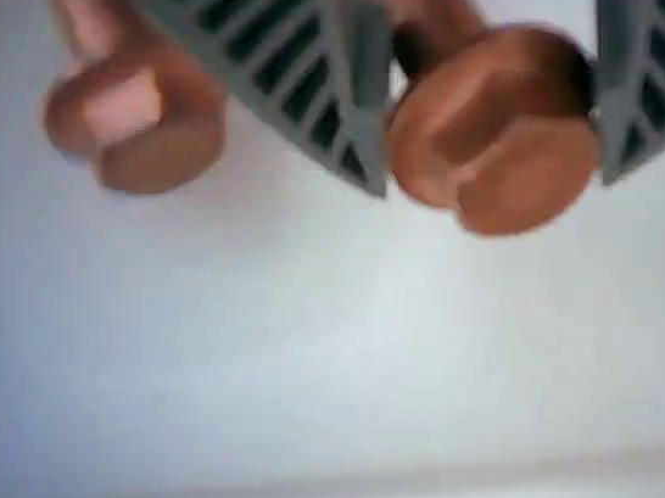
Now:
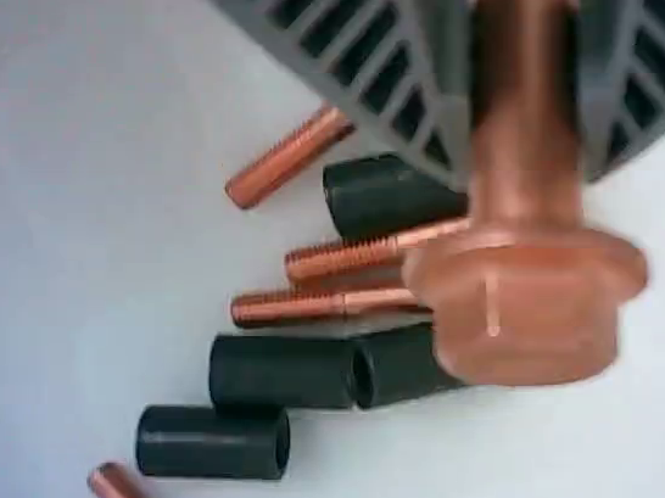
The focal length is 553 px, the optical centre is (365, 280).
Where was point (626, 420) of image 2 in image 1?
out of view
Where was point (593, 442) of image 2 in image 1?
out of view
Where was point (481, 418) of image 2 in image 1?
out of view
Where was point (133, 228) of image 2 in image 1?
out of view
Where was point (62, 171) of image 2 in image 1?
out of view
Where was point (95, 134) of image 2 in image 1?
out of view
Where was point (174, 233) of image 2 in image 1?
out of view
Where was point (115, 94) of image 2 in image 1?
out of view
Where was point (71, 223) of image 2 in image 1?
out of view
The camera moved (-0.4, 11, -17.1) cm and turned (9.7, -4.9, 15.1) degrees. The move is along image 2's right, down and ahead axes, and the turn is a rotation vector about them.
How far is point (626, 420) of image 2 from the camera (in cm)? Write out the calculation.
In image 1: out of view, so can't triangulate
Depth by eye ≈ 30.0 cm
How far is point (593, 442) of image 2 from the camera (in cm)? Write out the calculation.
In image 1: out of view, so can't triangulate
Depth by eye ≈ 29.9 cm
